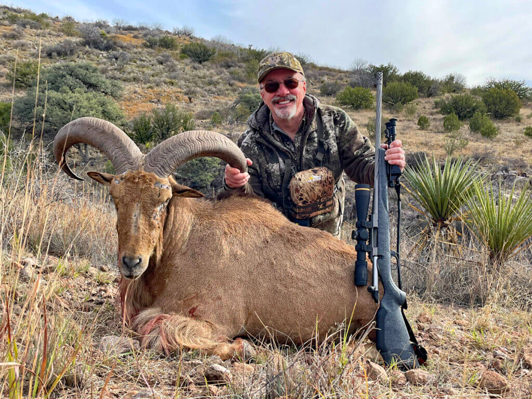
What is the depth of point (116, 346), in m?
2.939
